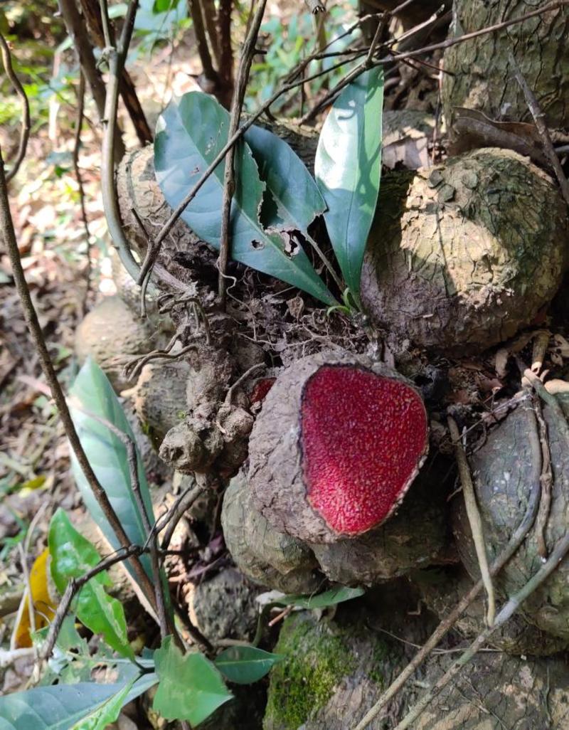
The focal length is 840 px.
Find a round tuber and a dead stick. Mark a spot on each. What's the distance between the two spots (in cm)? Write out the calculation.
Round tuber: pixel (336, 446), depth: about 50.5 cm
Dead stick: pixel (474, 518), depth: about 53.4 cm
Gap across the image: about 10.2 cm
Depth gap = 53.4 - 50.5 = 2.9 cm
Total distance = sqrt(gap across the image^2 + depth gap^2) = sqrt(10.2^2 + 2.9^2) = 10.6 cm
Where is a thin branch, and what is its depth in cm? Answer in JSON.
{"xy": [80, 179], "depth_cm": 84.8}
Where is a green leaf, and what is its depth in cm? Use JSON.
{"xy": [351, 169], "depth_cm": 58.4}
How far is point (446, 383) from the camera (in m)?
0.581
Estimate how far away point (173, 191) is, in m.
0.615
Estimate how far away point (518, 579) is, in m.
0.531
